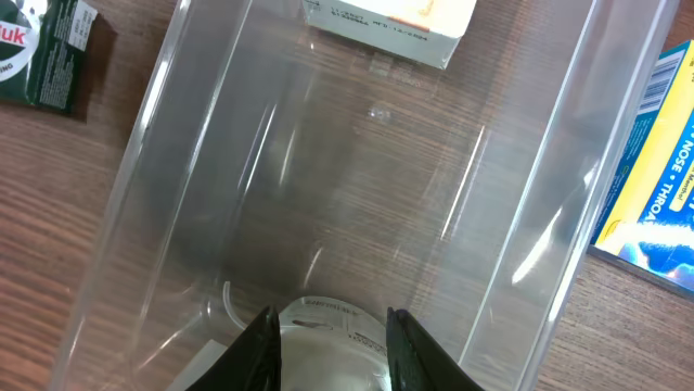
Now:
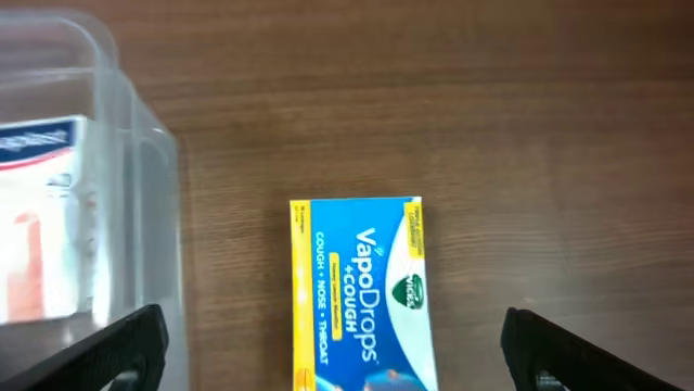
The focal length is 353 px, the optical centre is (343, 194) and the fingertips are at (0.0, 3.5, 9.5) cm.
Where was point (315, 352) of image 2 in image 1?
[642, 211]
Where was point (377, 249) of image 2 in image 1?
out of view
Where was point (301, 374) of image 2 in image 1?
[615, 224]
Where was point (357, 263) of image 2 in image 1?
out of view
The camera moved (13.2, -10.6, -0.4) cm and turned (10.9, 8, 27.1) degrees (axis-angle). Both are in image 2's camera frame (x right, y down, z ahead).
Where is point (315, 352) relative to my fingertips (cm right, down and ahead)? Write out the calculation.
In image 1: (642, 211)
Lens distortion: small
With the camera's turn undone = (642, 211) rotated by (-10.9, -8, -27.1) degrees = (558, 157)
Disparity in x = 558 − 315 = 243 px
Pixels from centre = 558 − 343 = 215 px
Depth = (focal length × move right − pixels from centre × move ahead) / disparity = (353 × 13.2 − 215 × (-0.4)) / 243 = (4659.6 − (-86)) / 243 = 4745.6 / 243 = 19.5 cm
Right of the camera = (x − centre x) × depth / focal length = (315 − 343) × 19.5 / 353 = -1.5 cm
Down from the camera = (y − centre y) × depth / focal length = (352 − 194) × 19.5 / 353 = 8.7 cm
From the fingertips = (right, down, depth) − fingertips = (-1.5, 8.7, 19.5) − (0.0, 3.5, 9.5) = (-1.5, 5.2, 10.0) cm
Would closing now pinch that exact spot? no
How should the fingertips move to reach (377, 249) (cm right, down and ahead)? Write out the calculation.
In image 1: out of view, so can't triangulate
Depth ≈ 20.6 cm
Right of the camera = (x − centre x) × depth / focal length = (377 − 343) × 20.6 / 353 = 2.0 cm
Down from the camera = (y − centre y) × depth / focal length = (249 − 194) × 20.6 / 353 = 3.2 cm
From the fingertips = (right, down, depth) − fingertips = (2.0, 3.2, 20.6) − (0.0, 3.5, 9.5) = (2.0, -0.3, 11.1) cm
Would closing now pinch that exact spot? no
